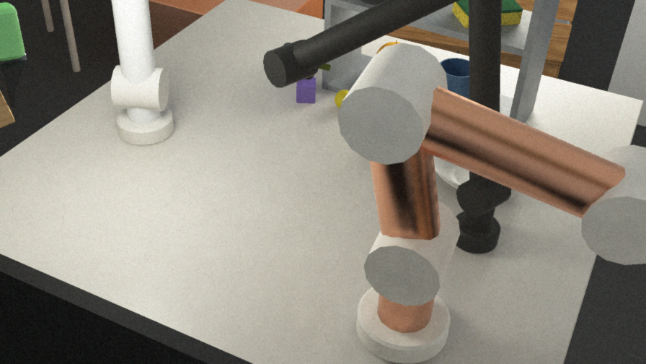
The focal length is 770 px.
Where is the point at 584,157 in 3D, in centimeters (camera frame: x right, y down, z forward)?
(29.9, -2.8, 87.6)

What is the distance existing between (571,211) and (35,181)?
0.90m

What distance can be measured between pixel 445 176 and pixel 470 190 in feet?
0.49

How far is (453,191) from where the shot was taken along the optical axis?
134.7 cm

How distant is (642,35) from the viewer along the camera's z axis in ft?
8.71

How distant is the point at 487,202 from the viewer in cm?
115.1

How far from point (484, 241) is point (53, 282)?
0.67m

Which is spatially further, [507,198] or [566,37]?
[566,37]

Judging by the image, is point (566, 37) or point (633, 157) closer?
point (633, 157)

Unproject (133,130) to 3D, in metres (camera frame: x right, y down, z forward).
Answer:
(-0.347, -0.094, 1.401)

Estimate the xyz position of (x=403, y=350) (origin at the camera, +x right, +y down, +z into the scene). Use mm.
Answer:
(108, 225, 1024)

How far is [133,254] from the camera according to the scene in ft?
3.92

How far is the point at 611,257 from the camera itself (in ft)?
2.96

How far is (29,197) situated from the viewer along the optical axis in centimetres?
129.4

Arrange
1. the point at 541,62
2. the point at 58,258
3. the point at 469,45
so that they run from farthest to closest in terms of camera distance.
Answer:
the point at 541,62
the point at 58,258
the point at 469,45

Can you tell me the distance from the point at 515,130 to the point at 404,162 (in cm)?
13.0

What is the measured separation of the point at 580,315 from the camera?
6.847ft

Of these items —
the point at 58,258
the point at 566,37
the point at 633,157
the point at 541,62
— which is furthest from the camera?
the point at 566,37

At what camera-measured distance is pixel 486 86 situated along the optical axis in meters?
1.08

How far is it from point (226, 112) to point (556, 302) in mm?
731

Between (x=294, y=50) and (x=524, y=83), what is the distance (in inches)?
18.52

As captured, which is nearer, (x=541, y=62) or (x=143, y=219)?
(x=143, y=219)

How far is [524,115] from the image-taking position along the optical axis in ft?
4.89
